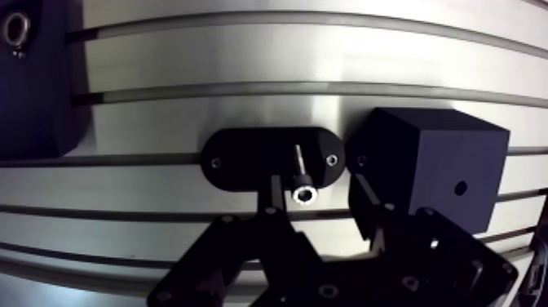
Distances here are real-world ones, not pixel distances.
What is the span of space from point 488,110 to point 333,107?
148mm

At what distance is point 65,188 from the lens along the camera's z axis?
23.4 centimetres

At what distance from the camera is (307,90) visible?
0.221 m

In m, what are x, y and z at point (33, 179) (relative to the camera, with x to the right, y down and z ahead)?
(-0.210, 0.021, 0.232)

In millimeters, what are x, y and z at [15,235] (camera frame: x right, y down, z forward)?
(-264, 85, 251)

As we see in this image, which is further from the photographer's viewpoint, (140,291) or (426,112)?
(140,291)

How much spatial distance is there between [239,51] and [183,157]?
8.9cm

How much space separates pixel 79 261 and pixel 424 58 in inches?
14.10

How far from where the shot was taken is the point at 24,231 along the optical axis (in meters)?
0.249

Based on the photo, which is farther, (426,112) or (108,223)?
(108,223)

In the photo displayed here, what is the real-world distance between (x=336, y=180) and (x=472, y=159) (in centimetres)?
10.0

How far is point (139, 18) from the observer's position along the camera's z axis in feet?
0.636

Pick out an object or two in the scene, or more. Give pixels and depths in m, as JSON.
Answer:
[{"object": "table", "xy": [244, 73], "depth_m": 0.210}]

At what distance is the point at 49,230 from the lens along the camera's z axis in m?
0.248

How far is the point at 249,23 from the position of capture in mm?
201

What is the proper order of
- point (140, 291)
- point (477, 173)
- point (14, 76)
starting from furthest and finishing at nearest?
1. point (140, 291)
2. point (14, 76)
3. point (477, 173)

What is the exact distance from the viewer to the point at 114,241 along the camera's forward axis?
0.251 metres

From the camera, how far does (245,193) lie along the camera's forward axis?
0.782 ft
